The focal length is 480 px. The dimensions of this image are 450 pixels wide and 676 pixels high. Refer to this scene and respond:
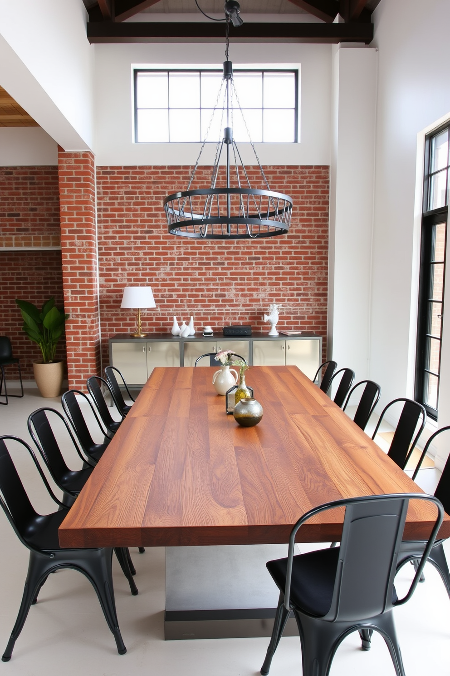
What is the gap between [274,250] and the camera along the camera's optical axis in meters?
6.11

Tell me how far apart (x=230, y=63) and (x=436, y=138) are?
2.52 metres

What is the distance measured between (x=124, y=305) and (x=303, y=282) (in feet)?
7.43

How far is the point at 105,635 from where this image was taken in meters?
2.00

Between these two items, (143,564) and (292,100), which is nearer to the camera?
(143,564)

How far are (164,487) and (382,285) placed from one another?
418 centimetres

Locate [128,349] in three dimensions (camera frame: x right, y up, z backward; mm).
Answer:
(-1138, -131, -5688)

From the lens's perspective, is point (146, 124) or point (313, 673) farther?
point (146, 124)

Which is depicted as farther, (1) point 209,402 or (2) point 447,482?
(1) point 209,402

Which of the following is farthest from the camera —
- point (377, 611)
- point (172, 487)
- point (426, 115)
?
point (426, 115)

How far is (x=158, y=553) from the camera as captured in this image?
2.66 m

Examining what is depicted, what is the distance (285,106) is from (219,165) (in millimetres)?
1113

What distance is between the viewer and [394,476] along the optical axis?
1859 millimetres

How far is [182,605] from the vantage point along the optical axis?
200cm

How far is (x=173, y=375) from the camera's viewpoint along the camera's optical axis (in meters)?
3.87

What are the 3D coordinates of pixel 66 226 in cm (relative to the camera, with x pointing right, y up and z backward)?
(-184, 129, -562)

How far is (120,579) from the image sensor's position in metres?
2.41

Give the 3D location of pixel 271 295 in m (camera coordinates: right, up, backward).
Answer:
(0.60, 0.54, -6.17)

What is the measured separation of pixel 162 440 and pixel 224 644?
2.85 ft

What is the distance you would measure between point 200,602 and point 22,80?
3.61 meters

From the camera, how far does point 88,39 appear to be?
17.9 feet

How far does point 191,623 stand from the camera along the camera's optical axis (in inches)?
77.5

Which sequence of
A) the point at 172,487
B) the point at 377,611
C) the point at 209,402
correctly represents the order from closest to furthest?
the point at 377,611, the point at 172,487, the point at 209,402
